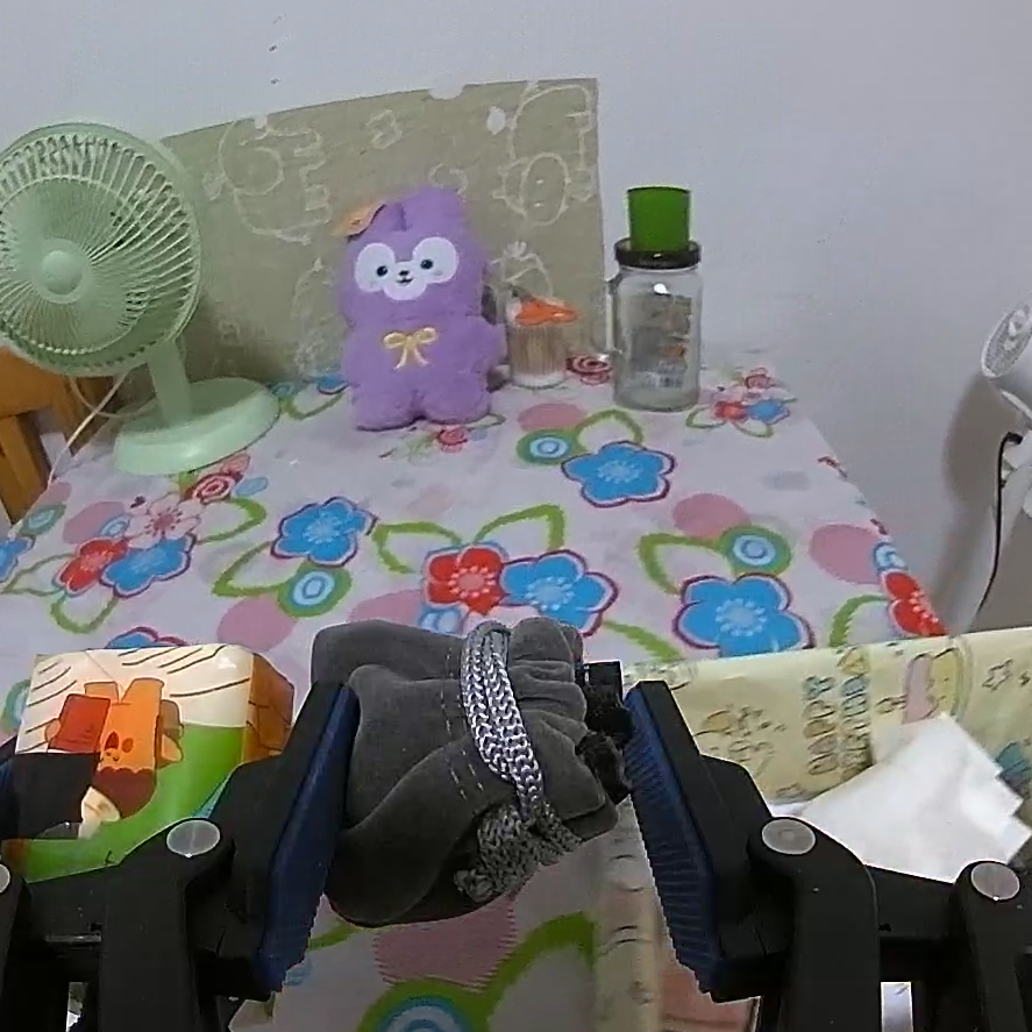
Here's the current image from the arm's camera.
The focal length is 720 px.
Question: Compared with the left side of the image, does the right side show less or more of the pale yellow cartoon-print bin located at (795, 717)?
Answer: More.

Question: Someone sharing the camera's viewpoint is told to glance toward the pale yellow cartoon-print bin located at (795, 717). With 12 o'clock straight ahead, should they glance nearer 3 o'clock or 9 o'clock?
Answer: 3 o'clock.

